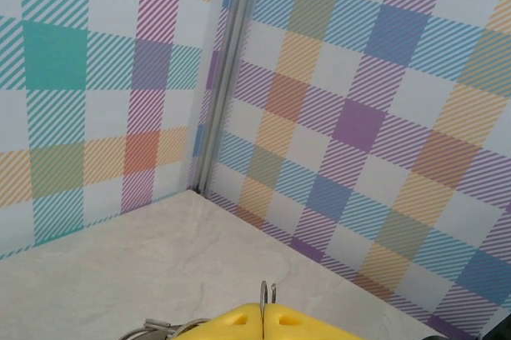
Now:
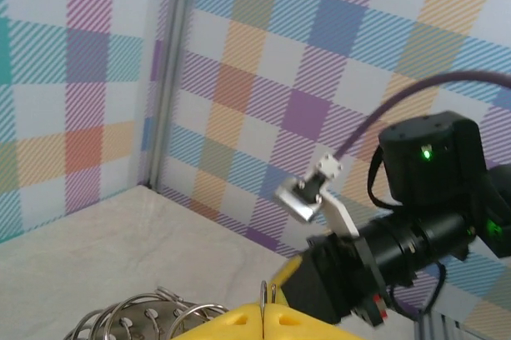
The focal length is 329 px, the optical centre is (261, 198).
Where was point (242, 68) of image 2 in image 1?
[295, 78]
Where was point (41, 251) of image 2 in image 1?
[98, 246]
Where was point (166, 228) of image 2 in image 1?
[213, 233]
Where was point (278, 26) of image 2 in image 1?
[334, 36]
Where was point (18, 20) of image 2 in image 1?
[96, 31]
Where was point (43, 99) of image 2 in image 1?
[110, 104]
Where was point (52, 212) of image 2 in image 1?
[109, 210]
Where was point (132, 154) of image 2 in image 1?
[184, 159]
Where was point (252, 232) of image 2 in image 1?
[297, 243]
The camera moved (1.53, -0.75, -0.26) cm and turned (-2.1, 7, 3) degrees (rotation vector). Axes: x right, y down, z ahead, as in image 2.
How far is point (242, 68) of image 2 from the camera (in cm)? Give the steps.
Match in image 1: (295, 78)
Lens distortion: small
Corrected for the turn = (295, 78) rotated by (2.1, -7, -3) degrees = (248, 64)
Parallax in x = 248 − 242 = 6 px, too small to triangulate
Estimated depth ≈ 71.5 cm
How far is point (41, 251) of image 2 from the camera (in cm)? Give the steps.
Match in image 1: (98, 246)
Lens distortion: small
Corrected for the turn = (98, 246) rotated by (2.1, -7, -3) degrees = (48, 247)
Parallax in x = 48 − 41 = 7 px, too small to triangulate
Estimated depth ≈ 54.9 cm
